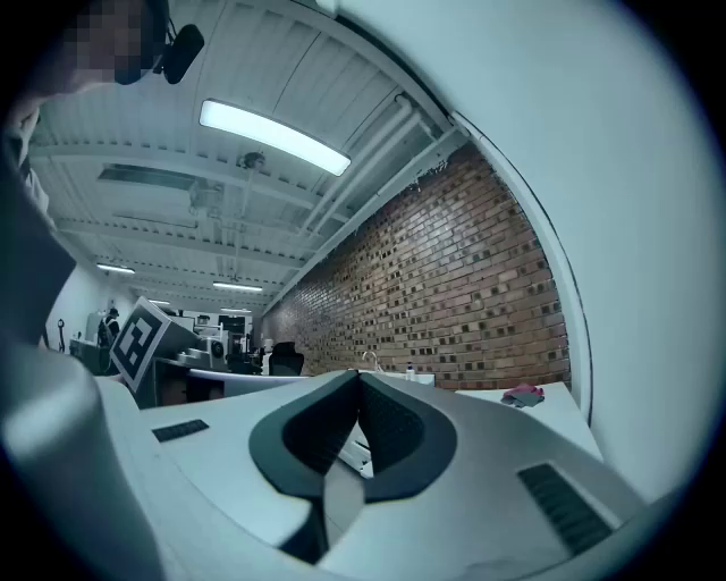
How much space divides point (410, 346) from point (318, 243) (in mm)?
2342

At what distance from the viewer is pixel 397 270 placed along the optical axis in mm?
1474

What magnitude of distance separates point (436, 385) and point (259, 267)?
3862mm

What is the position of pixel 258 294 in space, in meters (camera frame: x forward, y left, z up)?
(4.277, 2.858, -0.147)

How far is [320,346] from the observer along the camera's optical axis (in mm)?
2382

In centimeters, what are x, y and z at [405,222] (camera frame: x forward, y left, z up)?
(146.1, -38.3, 59.3)

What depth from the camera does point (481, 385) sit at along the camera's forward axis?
841 millimetres

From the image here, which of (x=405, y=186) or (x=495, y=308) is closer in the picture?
(x=495, y=308)

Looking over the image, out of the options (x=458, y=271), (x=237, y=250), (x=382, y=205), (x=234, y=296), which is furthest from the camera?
(x=234, y=296)

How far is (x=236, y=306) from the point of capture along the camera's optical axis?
453.0 centimetres

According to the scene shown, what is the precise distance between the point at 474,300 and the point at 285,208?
2368 millimetres

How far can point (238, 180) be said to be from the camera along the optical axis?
1354 millimetres

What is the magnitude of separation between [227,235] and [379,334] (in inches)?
112.41

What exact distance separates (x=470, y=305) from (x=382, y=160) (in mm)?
1677

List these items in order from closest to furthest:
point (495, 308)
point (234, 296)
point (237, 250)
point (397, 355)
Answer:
point (495, 308) < point (397, 355) < point (237, 250) < point (234, 296)

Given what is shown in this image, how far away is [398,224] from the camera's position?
152.2 cm

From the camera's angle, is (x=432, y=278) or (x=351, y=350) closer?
(x=432, y=278)

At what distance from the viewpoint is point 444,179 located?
1.187m

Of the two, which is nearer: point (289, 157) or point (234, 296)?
point (289, 157)

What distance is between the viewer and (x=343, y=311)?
80.34 inches

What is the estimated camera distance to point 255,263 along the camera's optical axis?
10.815 ft

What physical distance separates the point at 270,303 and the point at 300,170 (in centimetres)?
395.6

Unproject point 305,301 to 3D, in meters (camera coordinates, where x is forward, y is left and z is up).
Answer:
(2.986, 1.021, -0.218)
